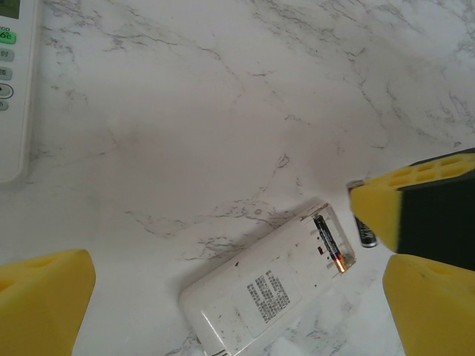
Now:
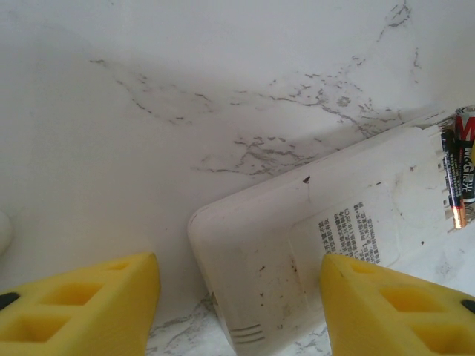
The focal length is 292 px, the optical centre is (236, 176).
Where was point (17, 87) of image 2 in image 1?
[91, 230]
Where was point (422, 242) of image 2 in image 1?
[315, 285]
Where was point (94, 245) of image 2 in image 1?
[126, 308]
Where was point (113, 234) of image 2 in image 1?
[136, 300]
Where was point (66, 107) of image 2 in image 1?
[113, 236]
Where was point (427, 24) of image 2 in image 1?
[300, 162]
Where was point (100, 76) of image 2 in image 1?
[129, 219]
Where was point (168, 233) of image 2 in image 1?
[165, 297]
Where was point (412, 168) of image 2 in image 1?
[296, 245]
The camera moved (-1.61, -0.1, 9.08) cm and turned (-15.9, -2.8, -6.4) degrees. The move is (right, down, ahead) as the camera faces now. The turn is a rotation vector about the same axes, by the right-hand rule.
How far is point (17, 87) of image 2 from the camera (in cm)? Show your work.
Match in image 1: (91, 230)
Lens distortion: small
Without the rotation = (91, 230) rotated by (15.9, 2.8, 6.4) degrees = (109, 133)
Disparity in x = 109 − 17 = 92 px
Pixels from centre = 109 − 236 = -127 px
Depth = (focal length × move right − pixels from centre × move ahead) ÷ disparity = (292 × (-1.61) − (-127) × 9.08) ÷ 92 = (-470.12 − (-1153.16)) ÷ 92 = 683.04 ÷ 92 = 7.4 cm
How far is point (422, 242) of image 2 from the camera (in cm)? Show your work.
Match in image 1: (315, 285)
Lens distortion: small
Without the rotation = (315, 285) rotated by (15.9, 2.8, 6.4) degrees = (317, 209)
Disparity in x = 317 − 422 = -105 px
Pixels from centre = 317 − 236 = 81 px
Depth = (focal length × move right − pixels from centre × move ahead) ÷ disparity = (292 × (-1.61) − 81 × 9.08) ÷ (-105) = (-470.12 − 735.48) ÷ (-105) = -1205.6 ÷ (-105) = 11.5 cm
